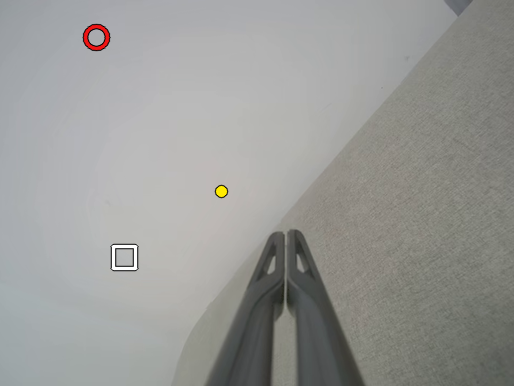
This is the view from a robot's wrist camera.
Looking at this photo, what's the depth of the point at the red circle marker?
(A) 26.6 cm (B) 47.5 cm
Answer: B
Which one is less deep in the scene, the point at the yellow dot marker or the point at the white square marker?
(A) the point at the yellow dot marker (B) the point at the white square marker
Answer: A
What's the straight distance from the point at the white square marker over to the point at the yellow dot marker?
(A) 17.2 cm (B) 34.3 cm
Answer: B
